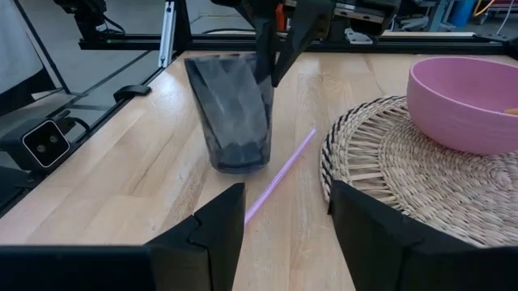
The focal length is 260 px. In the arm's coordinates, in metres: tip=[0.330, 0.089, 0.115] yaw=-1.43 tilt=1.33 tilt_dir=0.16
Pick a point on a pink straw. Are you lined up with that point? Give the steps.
Pink straw: at (282, 170)
Spot straight below the gripper: below the picture
Offset right in the picture: about 0.007 m
Offset up in the picture: about 0.145 m
Picture right, in the arm's axes = (cos(yaw), sin(yaw)) = (cos(-1.43), sin(-1.43)) = (0.140, -0.990)
Picture up, in the arm's axes = (-sin(yaw), cos(yaw)) = (0.990, 0.140)
Move = offset right * picture right + offset up * picture up = 0.007 * (0.140, -0.990) + 0.145 * (0.990, 0.140) = (0.145, 0.013) m
Target = tip + move = (0.330, 0.089) + (0.145, 0.013) = (0.475, 0.102) m
Length of the move = sqrt(0.145^2 + 0.013^2) = 0.146 m
Lined up (within 0.02 m)? 0.146 >= 0.02, so no
